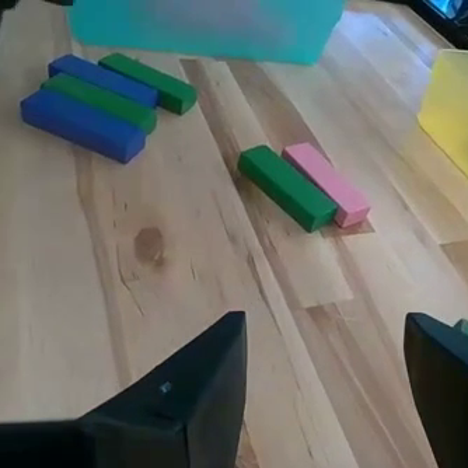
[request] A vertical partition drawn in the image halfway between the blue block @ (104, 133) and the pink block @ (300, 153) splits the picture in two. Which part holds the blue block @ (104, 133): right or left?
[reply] left
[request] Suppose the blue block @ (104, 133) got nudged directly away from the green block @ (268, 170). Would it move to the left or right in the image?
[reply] left
